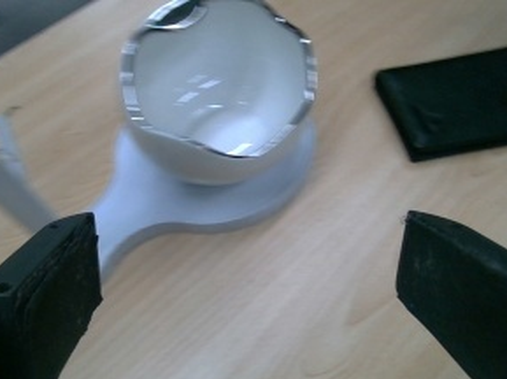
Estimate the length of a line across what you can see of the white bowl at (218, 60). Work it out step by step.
Actual size ≈ 12.4 cm
Opposite edges: (123, 92), (314, 92)
Apparent size = 314 - 123 = 191 px
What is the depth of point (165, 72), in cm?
27.9
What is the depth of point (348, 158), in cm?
30.7
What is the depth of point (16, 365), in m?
0.07
